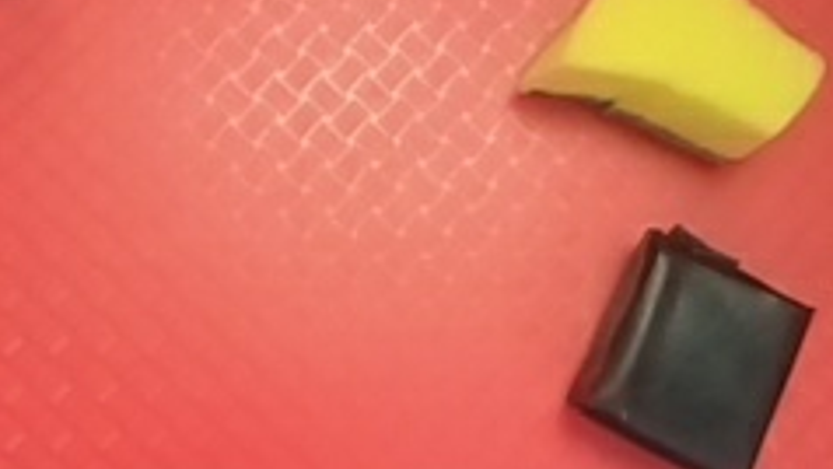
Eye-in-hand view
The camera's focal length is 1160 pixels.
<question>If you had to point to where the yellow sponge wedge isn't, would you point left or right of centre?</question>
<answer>Left.</answer>
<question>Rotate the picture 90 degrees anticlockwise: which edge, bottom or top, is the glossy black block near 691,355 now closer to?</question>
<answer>Top.</answer>
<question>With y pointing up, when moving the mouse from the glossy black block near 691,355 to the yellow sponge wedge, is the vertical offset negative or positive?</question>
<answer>Positive.</answer>
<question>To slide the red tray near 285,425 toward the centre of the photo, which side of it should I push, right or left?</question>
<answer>Left.</answer>
